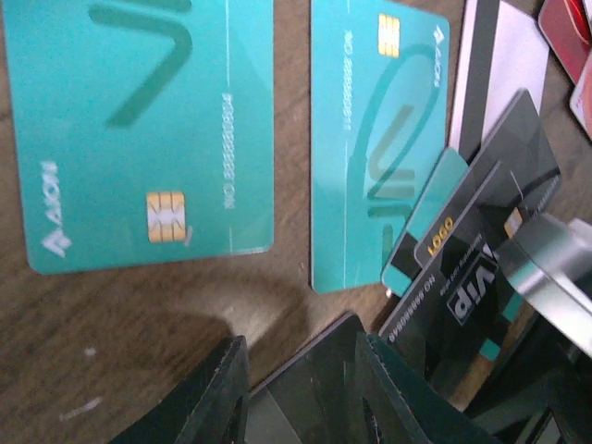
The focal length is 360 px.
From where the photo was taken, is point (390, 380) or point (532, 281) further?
point (532, 281)

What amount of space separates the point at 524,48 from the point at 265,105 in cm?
11.4

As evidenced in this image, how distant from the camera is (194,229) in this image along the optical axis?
87 millimetres

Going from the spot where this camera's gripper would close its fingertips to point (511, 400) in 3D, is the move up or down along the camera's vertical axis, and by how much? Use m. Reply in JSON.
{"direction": "down", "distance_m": 0.040}

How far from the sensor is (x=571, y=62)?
15.6 cm

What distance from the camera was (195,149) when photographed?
0.278 ft

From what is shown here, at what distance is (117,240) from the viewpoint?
0.079 metres

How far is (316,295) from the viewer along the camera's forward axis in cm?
10.8

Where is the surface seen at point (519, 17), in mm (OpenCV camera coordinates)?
(83, -79, 136)

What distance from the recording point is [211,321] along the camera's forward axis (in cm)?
9.3

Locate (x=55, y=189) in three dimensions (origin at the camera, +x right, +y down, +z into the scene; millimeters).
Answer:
(-49, -7, 72)

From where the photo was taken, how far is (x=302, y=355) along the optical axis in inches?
4.23

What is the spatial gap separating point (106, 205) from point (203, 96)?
0.033m

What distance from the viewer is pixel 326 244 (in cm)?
10.7

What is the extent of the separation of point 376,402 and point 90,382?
0.208 feet

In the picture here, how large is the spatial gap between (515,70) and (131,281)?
0.502 ft

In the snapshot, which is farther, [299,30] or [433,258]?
[433,258]

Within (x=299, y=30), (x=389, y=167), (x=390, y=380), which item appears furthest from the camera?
(x=389, y=167)

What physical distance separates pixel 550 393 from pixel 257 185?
0.152 metres

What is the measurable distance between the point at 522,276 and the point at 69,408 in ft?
0.408

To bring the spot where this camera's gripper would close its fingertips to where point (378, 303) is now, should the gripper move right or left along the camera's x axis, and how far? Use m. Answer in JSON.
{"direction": "right", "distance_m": 0.026}

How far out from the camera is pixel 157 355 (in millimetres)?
87

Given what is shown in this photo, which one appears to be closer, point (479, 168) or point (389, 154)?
point (389, 154)

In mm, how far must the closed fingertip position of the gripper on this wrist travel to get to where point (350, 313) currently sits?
27

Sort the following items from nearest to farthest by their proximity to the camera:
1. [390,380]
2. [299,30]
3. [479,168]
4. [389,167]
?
[390,380] → [299,30] → [389,167] → [479,168]

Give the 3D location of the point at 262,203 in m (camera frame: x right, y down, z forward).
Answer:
(-0.010, -0.006, 0.095)

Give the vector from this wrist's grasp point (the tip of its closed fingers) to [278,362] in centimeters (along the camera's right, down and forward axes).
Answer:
(-0.7, 0.5, 0.9)
